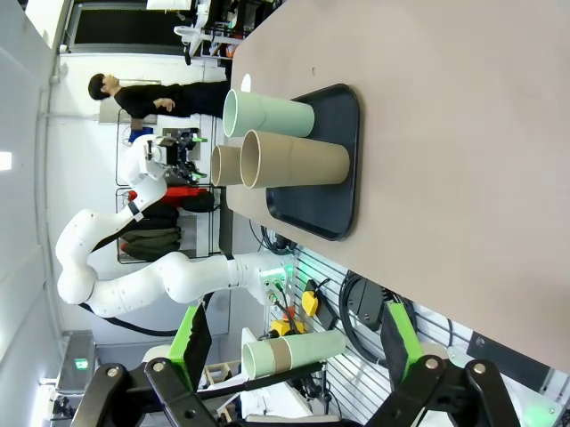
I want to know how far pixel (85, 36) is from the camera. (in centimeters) 331.7 cm
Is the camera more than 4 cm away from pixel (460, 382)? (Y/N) Y
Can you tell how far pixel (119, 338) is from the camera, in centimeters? 408.9 cm
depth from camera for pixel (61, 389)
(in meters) 2.844 m
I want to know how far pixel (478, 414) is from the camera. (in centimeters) 7.5 cm
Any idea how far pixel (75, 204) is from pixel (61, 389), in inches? 96.2 in
